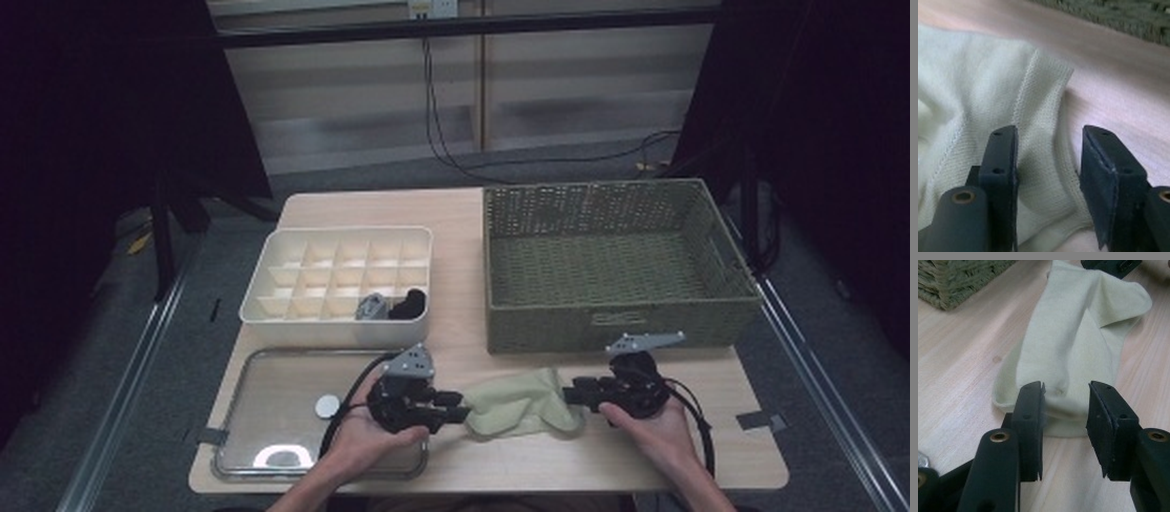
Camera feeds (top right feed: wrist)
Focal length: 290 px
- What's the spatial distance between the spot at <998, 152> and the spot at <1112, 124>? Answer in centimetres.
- Roughly 6.0 cm.
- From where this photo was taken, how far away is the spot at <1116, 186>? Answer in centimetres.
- It's 7.0 cm away.
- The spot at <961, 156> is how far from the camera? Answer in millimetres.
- Close to 108 mm.
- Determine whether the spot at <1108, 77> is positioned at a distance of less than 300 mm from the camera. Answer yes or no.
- yes
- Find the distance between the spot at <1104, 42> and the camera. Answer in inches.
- Somewhere near 5.6 in.
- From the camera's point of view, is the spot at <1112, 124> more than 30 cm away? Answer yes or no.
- no
